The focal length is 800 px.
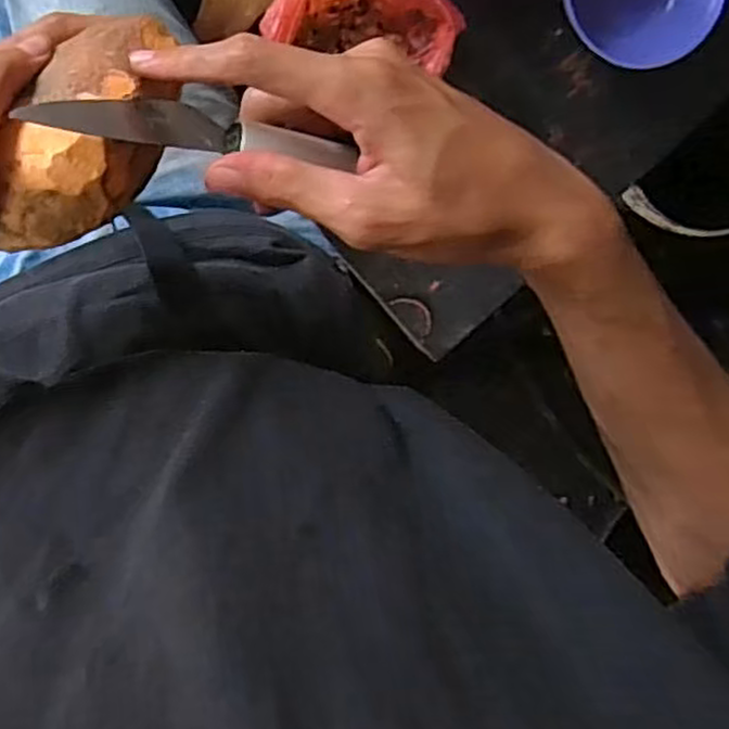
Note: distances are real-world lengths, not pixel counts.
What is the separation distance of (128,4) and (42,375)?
0.870 feet

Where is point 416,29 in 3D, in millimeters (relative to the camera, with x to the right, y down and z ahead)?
(41, -284, 662)

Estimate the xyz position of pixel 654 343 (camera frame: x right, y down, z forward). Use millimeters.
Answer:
(108, -13, 351)

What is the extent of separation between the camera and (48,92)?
0.279 m

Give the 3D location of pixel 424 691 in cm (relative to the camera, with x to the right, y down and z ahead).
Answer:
(1.3, 9.4, 27.3)

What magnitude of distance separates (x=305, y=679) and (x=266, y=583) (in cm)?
3.9

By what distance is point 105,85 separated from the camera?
284mm

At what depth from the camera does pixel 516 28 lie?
2.376ft

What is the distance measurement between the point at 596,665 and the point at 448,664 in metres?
0.047

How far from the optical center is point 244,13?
2.075ft

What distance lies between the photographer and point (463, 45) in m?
0.712

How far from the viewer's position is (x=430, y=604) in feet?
1.009

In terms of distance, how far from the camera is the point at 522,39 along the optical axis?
0.731m

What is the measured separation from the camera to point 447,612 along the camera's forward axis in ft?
1.005

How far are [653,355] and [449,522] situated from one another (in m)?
0.104

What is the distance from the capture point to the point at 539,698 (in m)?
0.283

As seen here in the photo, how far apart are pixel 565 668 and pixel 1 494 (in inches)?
8.88
